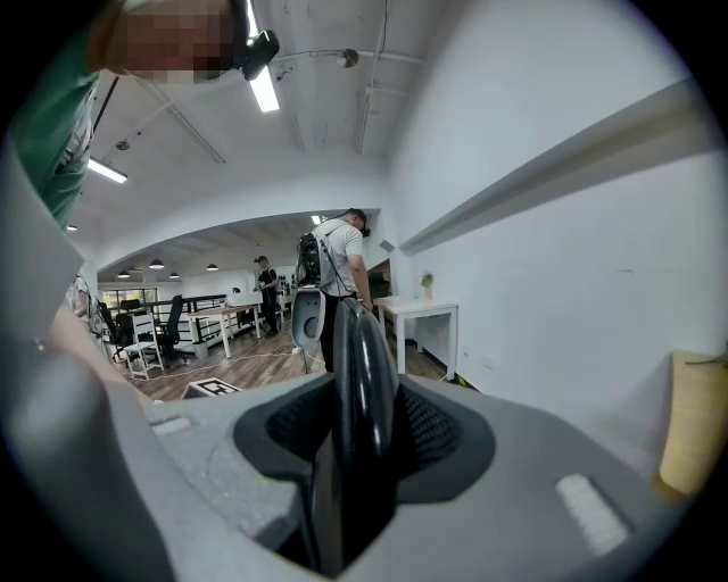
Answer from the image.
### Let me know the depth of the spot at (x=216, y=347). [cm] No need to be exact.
276

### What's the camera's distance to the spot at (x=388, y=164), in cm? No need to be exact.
243

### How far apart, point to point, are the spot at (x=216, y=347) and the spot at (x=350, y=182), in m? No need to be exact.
4.02

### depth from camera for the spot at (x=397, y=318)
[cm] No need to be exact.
137

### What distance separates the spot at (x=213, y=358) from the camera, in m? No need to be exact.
2.20

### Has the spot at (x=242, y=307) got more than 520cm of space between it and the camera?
no

